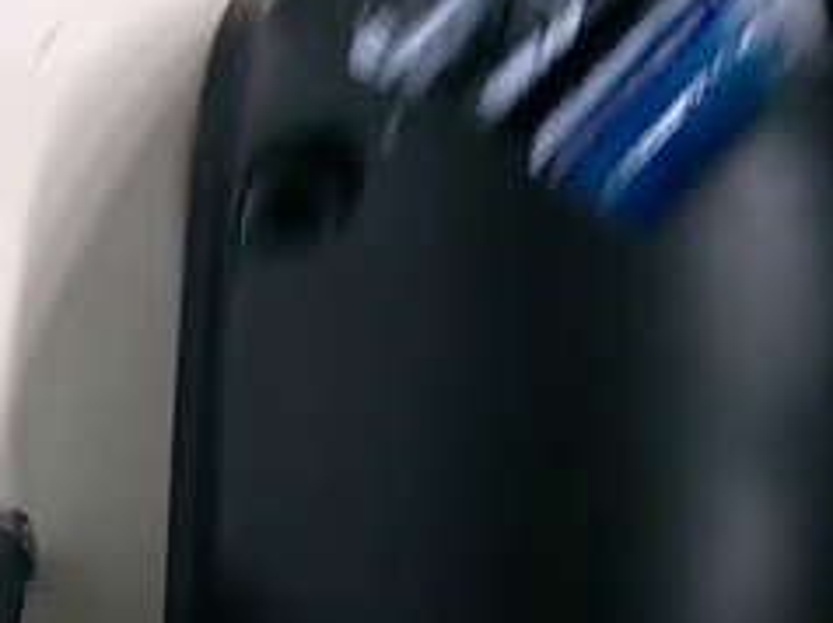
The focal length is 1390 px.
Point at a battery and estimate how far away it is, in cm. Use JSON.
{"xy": [673, 82], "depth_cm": 9.3}
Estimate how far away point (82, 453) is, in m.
0.106
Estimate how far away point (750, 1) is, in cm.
9.5
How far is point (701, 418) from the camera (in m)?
0.088
